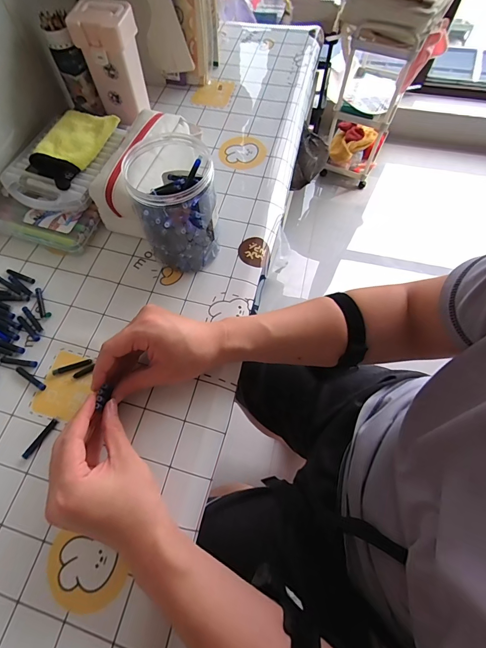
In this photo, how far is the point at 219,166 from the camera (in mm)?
556

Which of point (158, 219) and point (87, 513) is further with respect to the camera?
point (158, 219)

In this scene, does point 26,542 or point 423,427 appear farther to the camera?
point 423,427

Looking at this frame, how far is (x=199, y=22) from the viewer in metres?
0.56

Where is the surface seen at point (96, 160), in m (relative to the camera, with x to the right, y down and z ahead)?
(-0.226, -0.251, 0.490)

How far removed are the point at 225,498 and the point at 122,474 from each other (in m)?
0.35

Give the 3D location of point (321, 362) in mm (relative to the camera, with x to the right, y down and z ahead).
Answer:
(92, 44, 427)

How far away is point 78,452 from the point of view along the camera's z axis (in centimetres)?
30.6

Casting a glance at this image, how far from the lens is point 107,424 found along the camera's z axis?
0.35 m

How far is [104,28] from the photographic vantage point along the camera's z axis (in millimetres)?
426

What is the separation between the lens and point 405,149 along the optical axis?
5.784 feet

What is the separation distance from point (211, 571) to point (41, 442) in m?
0.22

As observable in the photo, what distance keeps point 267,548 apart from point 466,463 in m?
0.31

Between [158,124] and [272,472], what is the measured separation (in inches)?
38.53

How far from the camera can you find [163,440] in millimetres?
387

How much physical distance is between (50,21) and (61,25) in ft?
0.06

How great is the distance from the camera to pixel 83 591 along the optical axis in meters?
0.33

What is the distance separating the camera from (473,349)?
34.3cm

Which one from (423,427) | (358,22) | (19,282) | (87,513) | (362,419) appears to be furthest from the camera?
(358,22)

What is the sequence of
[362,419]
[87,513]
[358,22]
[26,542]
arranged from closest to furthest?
[87,513]
[26,542]
[362,419]
[358,22]

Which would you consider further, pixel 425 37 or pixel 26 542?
pixel 425 37

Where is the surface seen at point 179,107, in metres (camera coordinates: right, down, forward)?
(-0.126, -0.419, 0.621)
